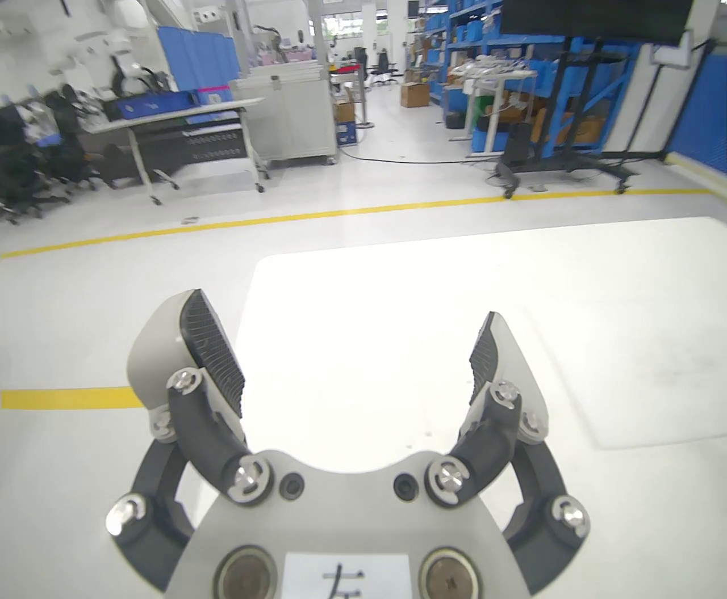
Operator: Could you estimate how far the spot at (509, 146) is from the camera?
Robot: 7.4 feet.
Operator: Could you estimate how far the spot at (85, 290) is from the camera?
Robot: 5.3 feet.
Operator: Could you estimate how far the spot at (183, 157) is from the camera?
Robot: 8.3 feet.
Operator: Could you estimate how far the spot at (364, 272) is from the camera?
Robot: 1.5 feet.
